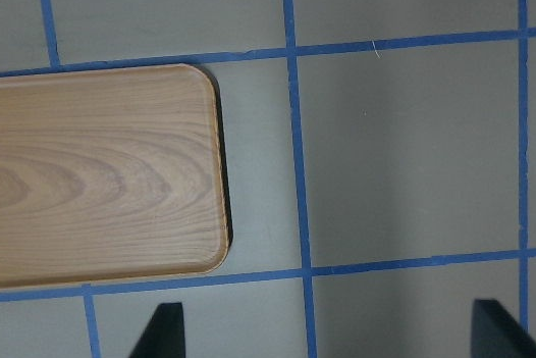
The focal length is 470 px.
which way to nudge the arm for the tray at (92, 180), left or right
[1] left [2] right

[1] left

Robot, how far forward along the tool axis is the tray at (92, 180) from your fingertips?
[1] 9.1 cm [2] 17.7 cm [3] 34.2 cm

[3] 34.2 cm

